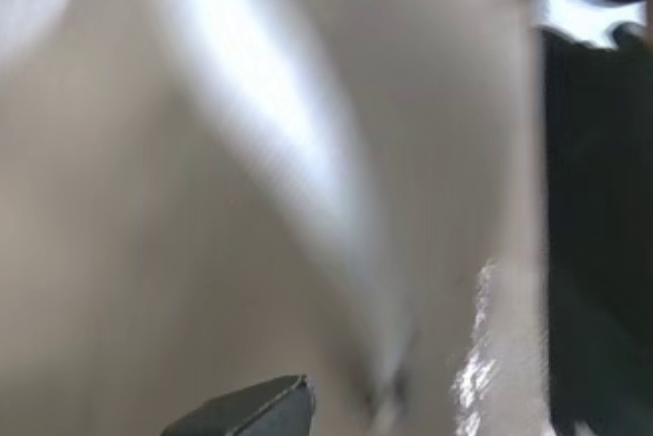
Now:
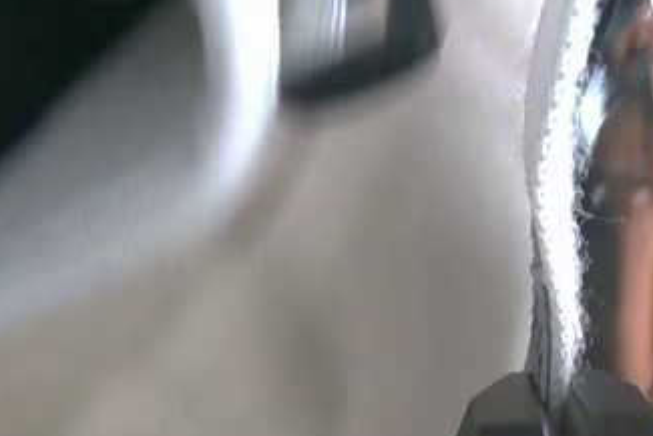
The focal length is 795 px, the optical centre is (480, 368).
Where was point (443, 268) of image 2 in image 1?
[412, 115]
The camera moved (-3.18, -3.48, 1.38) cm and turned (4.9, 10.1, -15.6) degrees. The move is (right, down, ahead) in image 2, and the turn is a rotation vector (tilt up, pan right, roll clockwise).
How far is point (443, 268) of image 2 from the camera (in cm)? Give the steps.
Same point in image 1: (412, 115)
Lens distortion: small
Corrected for the turn = (412, 115) rotated by (-4.9, -10.1, 15.6) degrees = (335, 155)
Parallax in y = 155 − 268 = -113 px
Pixels from centre = 155 − 368 = -213 px
Depth = (focal length × move down − pixels from centre × move ahead) / parallax = (795 × (-3.48) − (-213) × 1.38) / (-113) = (-2766.6 − (-293.94)) / (-113) = -2472.66 / (-113) = 21.9 cm
